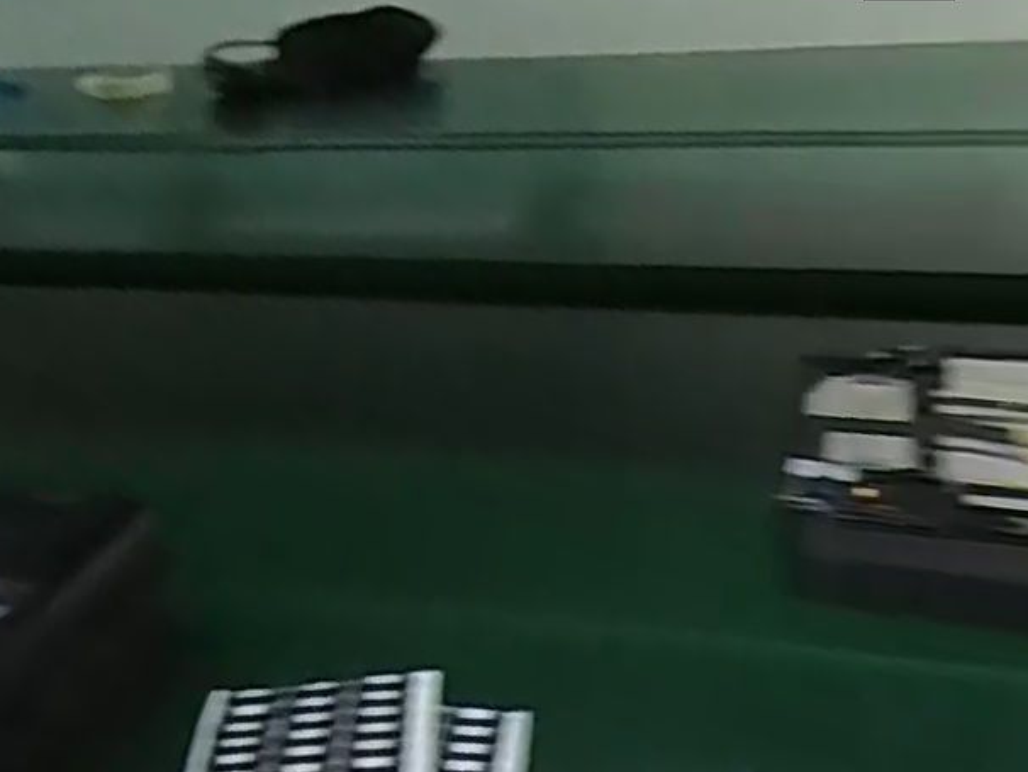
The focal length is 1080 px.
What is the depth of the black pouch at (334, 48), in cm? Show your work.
Endpoints: (204, 75), (439, 36)
Real size ≈ 27.5 cm
Size in pixels = √((439 - 204)² + (75 - 36)²) = 238 px
Distance from the camera = focal length · real size / size in pixels = 1080 · 27.5 / 238 = 124.8 cm
